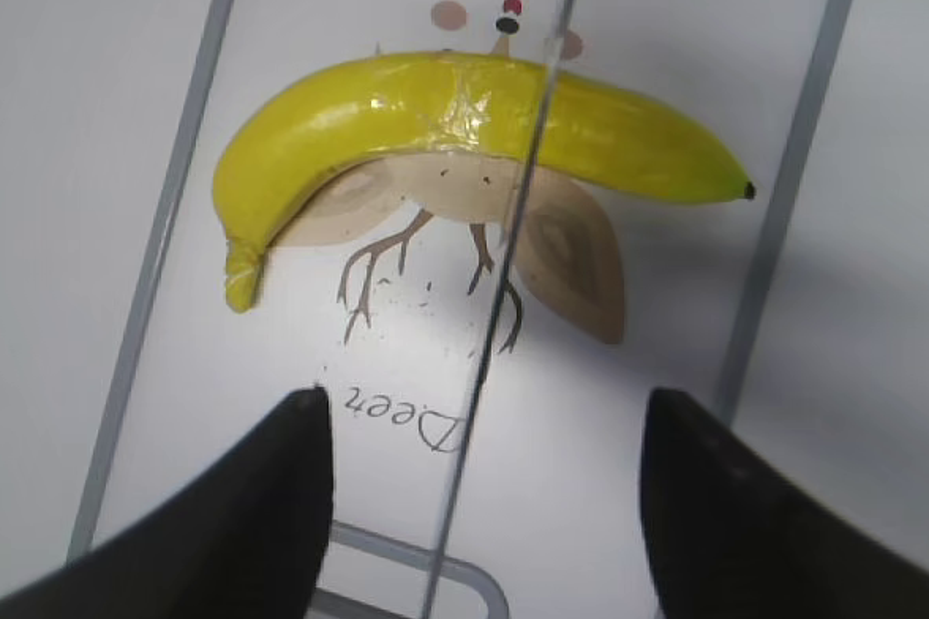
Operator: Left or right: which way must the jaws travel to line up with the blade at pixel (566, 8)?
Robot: right
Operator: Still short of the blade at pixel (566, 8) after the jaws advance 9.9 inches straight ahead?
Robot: no
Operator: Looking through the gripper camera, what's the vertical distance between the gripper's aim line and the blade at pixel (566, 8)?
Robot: up: 2.1 inches
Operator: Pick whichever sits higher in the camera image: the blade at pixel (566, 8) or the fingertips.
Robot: the blade at pixel (566, 8)
